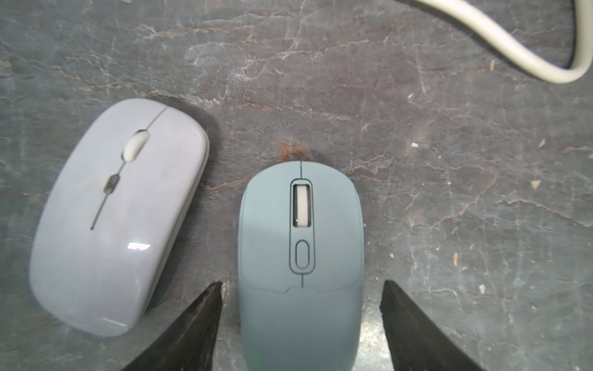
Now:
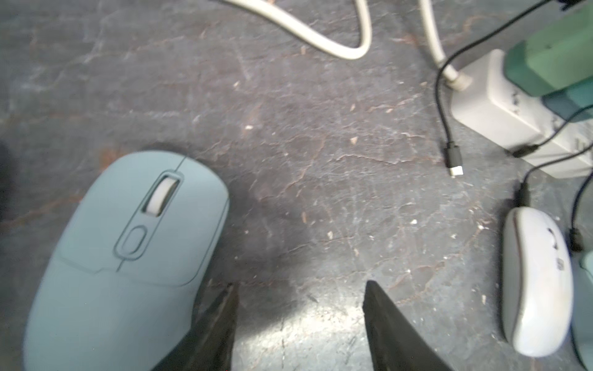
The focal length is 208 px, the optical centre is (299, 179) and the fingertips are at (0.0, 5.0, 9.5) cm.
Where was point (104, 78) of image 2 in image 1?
[294, 75]
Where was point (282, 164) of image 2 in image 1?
[442, 193]
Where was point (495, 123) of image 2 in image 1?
out of view
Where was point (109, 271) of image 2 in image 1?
[296, 288]
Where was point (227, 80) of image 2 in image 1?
[402, 90]
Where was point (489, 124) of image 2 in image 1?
out of view
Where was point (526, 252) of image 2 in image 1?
out of view
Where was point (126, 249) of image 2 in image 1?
[300, 265]
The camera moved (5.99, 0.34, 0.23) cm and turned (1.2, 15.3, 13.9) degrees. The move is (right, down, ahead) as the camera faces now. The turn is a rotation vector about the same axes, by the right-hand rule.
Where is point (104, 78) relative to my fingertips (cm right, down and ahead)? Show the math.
In image 1: (294, 75)
Lens distortion: small
Corrected for the turn = (294, 75) rotated by (-1.2, -15.3, -13.9) degrees = (211, 86)
Disparity in x = 211 - 104 = 107 px
Pixels from centre = 211 - 299 = -88 px
Depth = (focal length * move right - pixels from centre * move ahead) / disparity = (208 * 5.99 - (-88) * 0.23) / 107 = (1245.92 - (-20.24)) / 107 = 1266.16 / 107 = 11.8 cm
Right of the camera: about -11.2 cm
Down from the camera: about -5.4 cm
From the fingertips = (right, down, depth) - fingertips = (-11.2, -5.4, 11.8) - (0.0, 5.0, 9.5) = (-11.2, -10.4, 2.3) cm
Between the fingers? no
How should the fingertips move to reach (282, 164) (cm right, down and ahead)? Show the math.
In image 1: (442, 193)
Lens distortion: small
Corrected for the turn = (442, 193) rotated by (-1.2, -15.3, -13.9) degrees = (372, 171)
Disparity in x = 372 - 282 = 90 px
Pixels from centre = 372 - 299 = 73 px
Depth = (focal length * move right - pixels from centre * move ahead) / disparity = (208 * 5.99 - 73 * 0.23) / 90 = (1245.92 - 16.79) / 90 = 1229.13 / 90 = 13.7 cm
Right of the camera = (x - centre x) * depth / focal length = (282 - 299) * 13.7 / 208 = -1.1 cm
Down from the camera = (y - centre y) * depth / focal length = (164 - 179) * 13.7 / 208 = -1.0 cm
From the fingertips = (right, down, depth) - fingertips = (-1.1, -1.0, 13.7) - (0.0, 5.0, 9.5) = (-1.1, -6.0, 4.2) cm
Between the fingers? no
